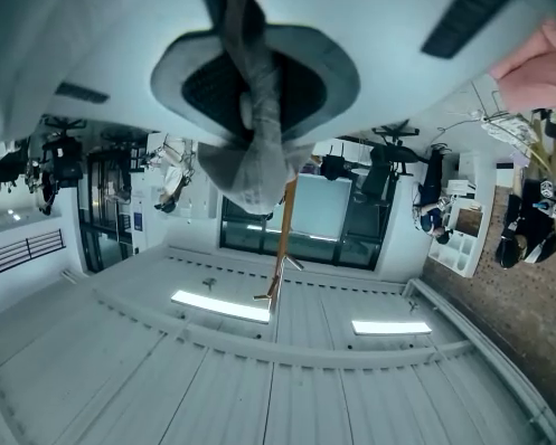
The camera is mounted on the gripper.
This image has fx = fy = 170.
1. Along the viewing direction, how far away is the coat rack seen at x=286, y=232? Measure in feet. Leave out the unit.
1.9
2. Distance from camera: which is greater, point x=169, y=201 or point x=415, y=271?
point x=415, y=271
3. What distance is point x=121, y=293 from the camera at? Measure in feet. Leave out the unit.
5.8
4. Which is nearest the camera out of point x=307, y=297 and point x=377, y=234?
point x=307, y=297
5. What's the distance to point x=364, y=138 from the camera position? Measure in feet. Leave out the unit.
8.2
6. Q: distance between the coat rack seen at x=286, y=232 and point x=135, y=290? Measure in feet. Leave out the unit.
9.0
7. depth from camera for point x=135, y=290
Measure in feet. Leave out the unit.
6.4
